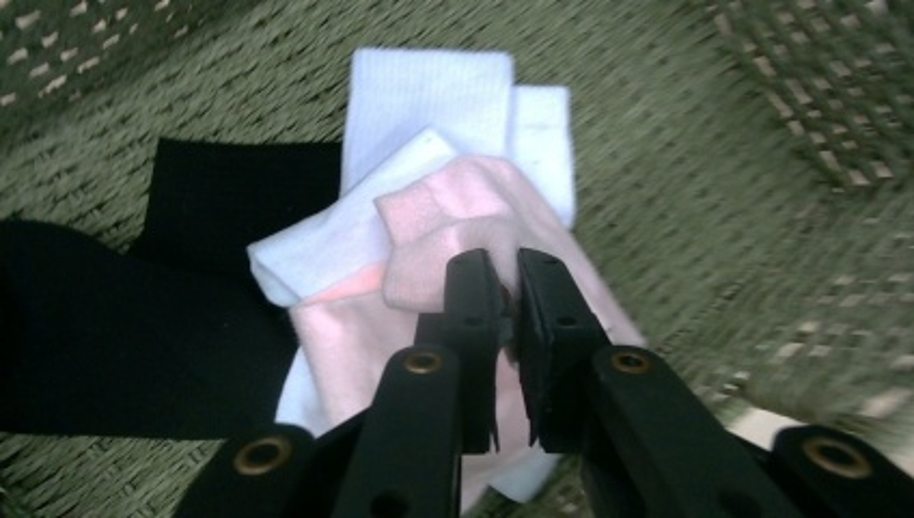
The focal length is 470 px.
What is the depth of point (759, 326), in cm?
18.4
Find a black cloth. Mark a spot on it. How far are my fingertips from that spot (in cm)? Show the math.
Where the fingertips would meet: pixel (497, 290), depth ~ 11.4 cm
Black cloth: pixel (147, 339), depth ~ 17.0 cm
Forward = object depth - fingertip depth = 17.0 - 11.4 = 5.6 cm
Right of the fingertips ~ -12.3 cm
Down from the fingertips ~ 2.2 cm
Straight-line distance = sqrt(forward**2 + right**2 + down**2) = sqrt(5.6**2 + (-12.3)**2 + 2.2**2) = 13.7 cm
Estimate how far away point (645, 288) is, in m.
0.222
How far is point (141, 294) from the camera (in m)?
0.167
